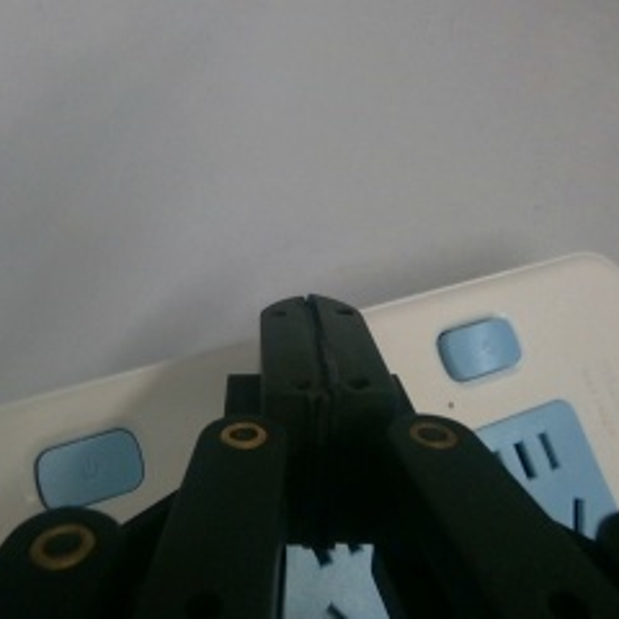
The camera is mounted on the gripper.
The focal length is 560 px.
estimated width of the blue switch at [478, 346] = 1.1 centimeters.
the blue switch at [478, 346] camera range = 12.5 centimeters.
